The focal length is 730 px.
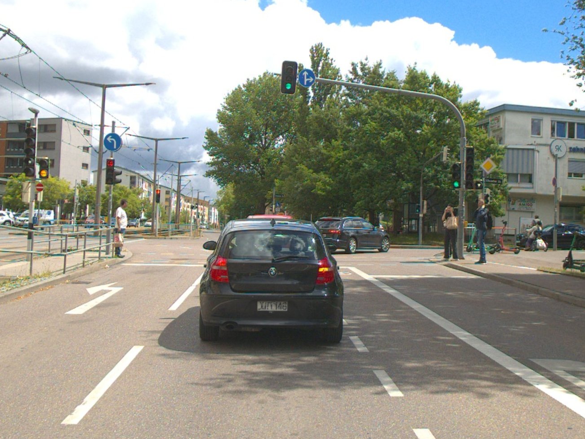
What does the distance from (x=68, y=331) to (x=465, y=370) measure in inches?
192

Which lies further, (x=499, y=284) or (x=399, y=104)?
(x=399, y=104)

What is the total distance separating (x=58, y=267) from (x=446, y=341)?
12936mm

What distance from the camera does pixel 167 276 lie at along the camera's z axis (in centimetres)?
1695

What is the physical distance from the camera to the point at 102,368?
7.08 metres

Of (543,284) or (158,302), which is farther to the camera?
(543,284)

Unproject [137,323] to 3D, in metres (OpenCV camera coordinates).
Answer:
(-2.10, 1.34, 9.86)

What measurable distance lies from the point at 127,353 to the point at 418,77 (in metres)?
48.5

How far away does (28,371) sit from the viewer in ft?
22.7

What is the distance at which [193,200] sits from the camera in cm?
6133

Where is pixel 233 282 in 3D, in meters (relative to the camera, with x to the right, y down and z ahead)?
(-0.63, 0.64, 7.74)

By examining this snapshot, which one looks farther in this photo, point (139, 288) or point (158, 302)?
point (139, 288)

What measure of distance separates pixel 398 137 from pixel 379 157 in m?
12.1

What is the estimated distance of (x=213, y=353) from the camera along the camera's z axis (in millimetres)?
7972

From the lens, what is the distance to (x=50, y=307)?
1156 centimetres

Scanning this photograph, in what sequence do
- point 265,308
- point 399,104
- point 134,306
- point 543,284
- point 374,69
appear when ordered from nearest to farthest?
point 265,308
point 134,306
point 543,284
point 399,104
point 374,69

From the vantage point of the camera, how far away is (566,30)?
60.6ft

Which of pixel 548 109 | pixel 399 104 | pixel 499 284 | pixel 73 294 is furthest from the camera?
pixel 548 109

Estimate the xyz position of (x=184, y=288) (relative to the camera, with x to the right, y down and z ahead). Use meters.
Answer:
(-2.16, 1.31, 14.50)

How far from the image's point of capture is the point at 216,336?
8.31 m

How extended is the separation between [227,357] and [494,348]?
313 cm

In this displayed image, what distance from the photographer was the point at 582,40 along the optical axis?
18412 mm

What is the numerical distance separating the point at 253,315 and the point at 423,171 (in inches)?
1709
